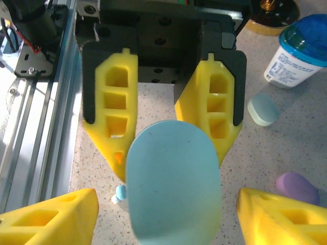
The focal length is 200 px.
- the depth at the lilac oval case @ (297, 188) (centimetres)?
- 29.4 centimetres
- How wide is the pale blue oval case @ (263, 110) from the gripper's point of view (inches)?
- 1.8 inches
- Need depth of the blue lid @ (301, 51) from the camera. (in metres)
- 0.308 metres
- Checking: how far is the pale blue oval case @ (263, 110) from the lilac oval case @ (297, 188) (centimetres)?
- 13.4 centimetres
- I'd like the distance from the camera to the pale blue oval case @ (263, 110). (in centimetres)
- 34.8 centimetres
